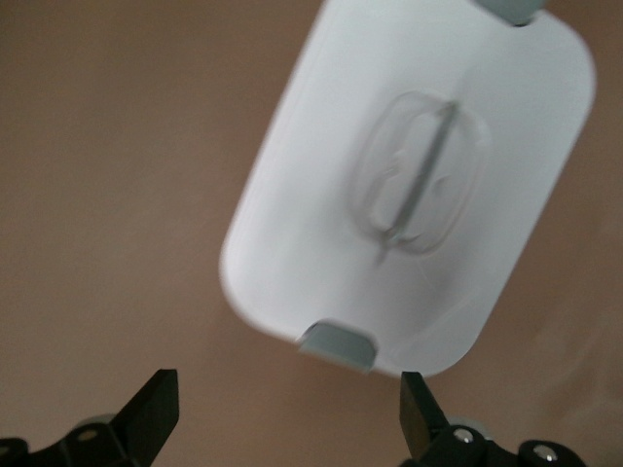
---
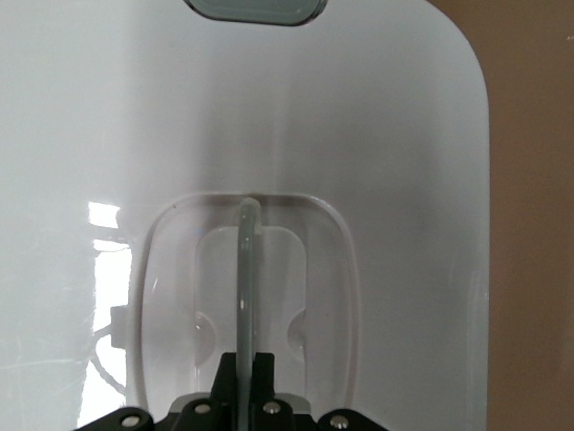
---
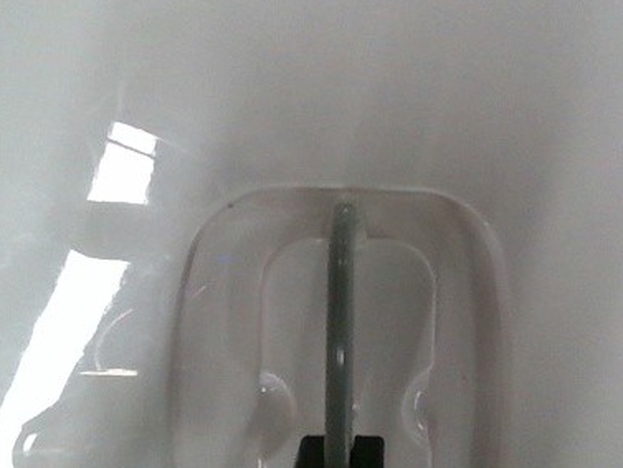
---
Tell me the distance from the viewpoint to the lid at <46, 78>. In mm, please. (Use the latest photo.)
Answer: Looking through the camera, the lid at <46, 78> is about 176 millimeters away.
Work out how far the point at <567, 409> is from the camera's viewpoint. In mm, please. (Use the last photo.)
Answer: The range from the camera to the point at <567, 409> is 198 millimeters.
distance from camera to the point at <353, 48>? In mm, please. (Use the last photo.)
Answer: The depth of the point at <353, 48> is 187 millimeters.
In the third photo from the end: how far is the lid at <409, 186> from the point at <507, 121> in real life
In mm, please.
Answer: The lid at <409, 186> lies at a distance from the point at <507, 121> of about 99 millimeters.
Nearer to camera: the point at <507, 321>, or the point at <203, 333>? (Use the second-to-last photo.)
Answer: In the depth comparison of the point at <507, 321> and the point at <203, 333>, the closer one is the point at <203, 333>.
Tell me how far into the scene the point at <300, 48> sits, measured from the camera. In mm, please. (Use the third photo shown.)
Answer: Along the camera's viewing axis, the point at <300, 48> is 186 millimeters out.
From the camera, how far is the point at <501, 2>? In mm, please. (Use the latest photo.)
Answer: The camera sees the point at <501, 2> at a depth of 185 millimeters.
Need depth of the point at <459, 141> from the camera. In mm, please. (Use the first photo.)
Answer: The estimated depth of the point at <459, 141> from the camera is 312 millimeters.
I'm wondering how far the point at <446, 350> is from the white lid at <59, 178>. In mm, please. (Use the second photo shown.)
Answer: The Euclidean distance from the white lid at <59, 178> to the point at <446, 350> measures 227 millimeters.
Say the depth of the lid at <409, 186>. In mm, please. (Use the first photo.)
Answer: The camera sees the lid at <409, 186> at a depth of 314 millimeters.
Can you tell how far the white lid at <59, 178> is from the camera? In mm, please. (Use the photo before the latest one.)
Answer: The white lid at <59, 178> lies at roughly 197 millimeters from the camera.
